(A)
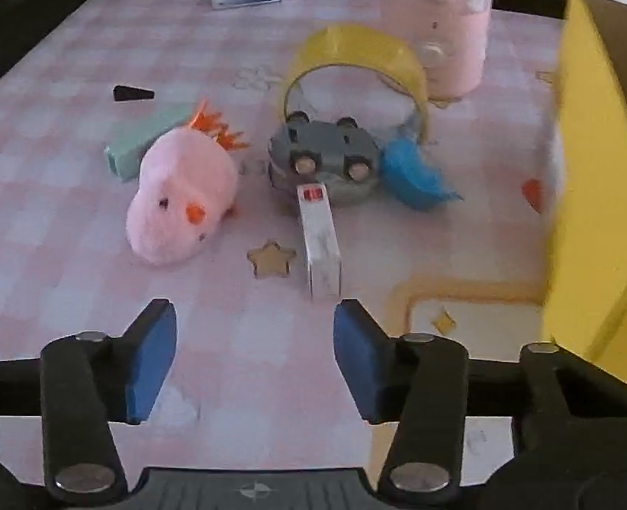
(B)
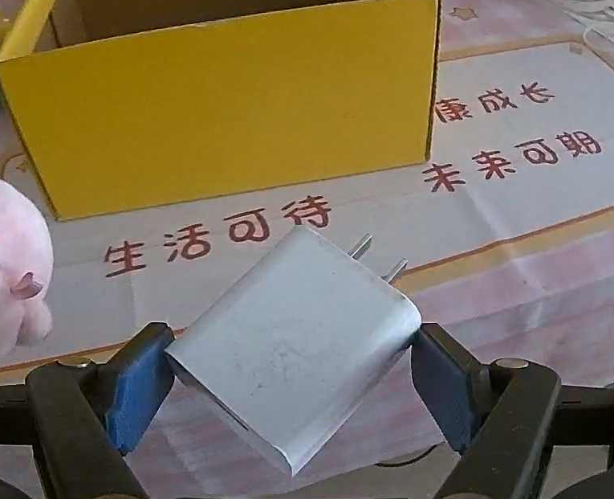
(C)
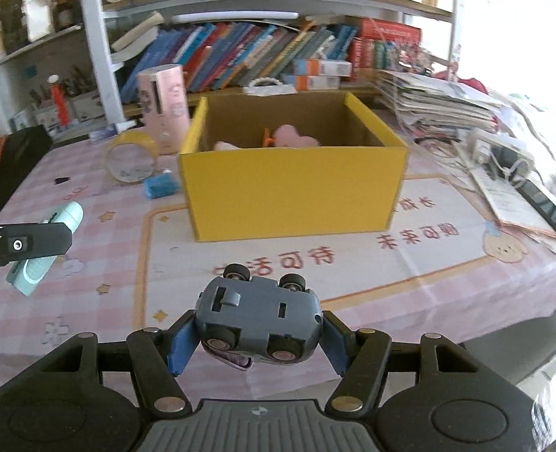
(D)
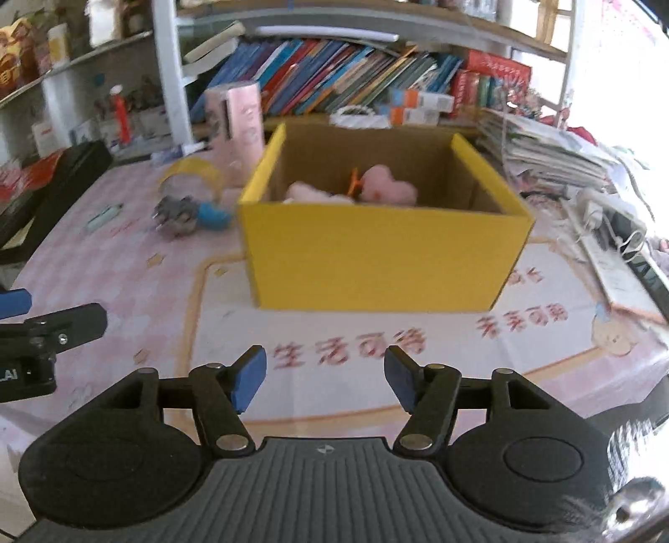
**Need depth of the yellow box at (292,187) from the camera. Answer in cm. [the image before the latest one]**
31.7cm

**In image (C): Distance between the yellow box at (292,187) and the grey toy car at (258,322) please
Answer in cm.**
22.0cm

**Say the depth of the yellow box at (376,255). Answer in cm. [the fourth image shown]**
24.7cm

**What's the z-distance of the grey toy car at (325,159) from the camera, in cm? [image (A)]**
30.2cm

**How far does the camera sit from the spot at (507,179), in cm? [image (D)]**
54.0cm

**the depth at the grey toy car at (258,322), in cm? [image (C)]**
11.3cm

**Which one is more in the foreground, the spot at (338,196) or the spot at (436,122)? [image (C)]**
the spot at (338,196)

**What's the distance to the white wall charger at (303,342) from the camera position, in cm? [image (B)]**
12.9cm

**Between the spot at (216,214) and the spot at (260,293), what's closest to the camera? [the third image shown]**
the spot at (260,293)

